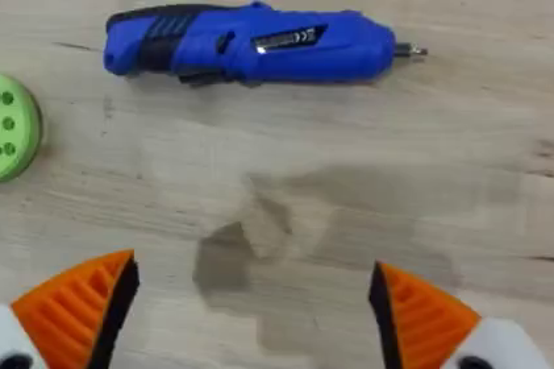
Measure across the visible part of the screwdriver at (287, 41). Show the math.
Actual size ≈ 20.1 cm
Edges: (104, 45), (395, 40)
Apparent size = sqrt((395 - 104)^2 + (45 - 40)^2) = 291 px
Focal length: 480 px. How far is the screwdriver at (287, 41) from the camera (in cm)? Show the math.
Distance from the camera = focal length * actual size / apparent size = 480 * 20.1 / 291 = 33.2 cm
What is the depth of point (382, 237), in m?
0.363
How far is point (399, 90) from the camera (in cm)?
35.6
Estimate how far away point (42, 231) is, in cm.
38.9
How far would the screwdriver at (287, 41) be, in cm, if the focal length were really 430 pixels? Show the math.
Distance from the camera = focal length * actual size / apparent size = 430 * 20.1 / 291 = 29.7 cm
